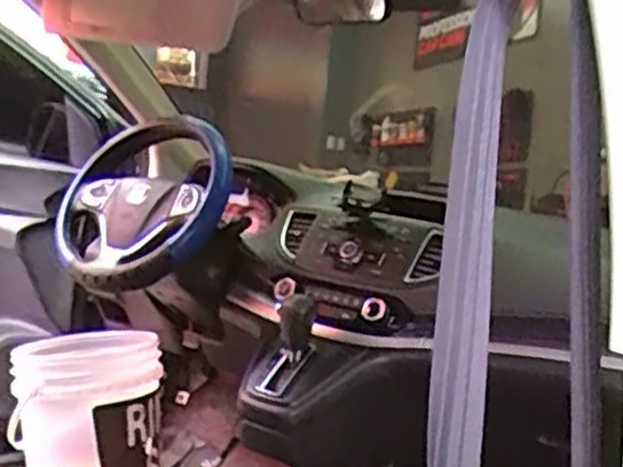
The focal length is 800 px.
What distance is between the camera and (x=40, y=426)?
65.03 inches

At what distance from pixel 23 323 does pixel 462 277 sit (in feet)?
5.70

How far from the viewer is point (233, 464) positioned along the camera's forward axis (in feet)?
6.60

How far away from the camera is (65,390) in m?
1.58

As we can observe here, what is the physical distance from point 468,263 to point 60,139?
185.8 centimetres

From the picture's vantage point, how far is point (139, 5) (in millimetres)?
1419

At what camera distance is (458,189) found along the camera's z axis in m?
0.37

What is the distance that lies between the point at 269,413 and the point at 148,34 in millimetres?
689

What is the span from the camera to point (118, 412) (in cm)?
160.9

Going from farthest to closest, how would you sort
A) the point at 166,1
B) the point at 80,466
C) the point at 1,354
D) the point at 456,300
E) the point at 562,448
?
the point at 1,354 → the point at 80,466 → the point at 166,1 → the point at 562,448 → the point at 456,300

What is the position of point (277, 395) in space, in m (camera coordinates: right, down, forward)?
(-0.055, 0.263, 1.301)

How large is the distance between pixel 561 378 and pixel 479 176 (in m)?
0.92

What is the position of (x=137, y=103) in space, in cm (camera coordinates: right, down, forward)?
(-36.8, -27.6, 171.2)

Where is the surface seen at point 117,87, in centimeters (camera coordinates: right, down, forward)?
(-40.1, -30.2, 166.9)

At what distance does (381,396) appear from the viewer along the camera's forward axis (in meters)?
1.32

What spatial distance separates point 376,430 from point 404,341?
0.15 meters

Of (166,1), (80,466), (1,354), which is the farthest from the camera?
(1,354)

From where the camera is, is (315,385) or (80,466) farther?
(80,466)

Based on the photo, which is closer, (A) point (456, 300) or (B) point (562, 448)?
(A) point (456, 300)

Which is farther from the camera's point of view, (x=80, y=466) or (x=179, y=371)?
(x=179, y=371)

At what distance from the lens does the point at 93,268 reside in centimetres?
145.6

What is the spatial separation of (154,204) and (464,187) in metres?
1.19

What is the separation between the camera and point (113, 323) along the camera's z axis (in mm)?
1844
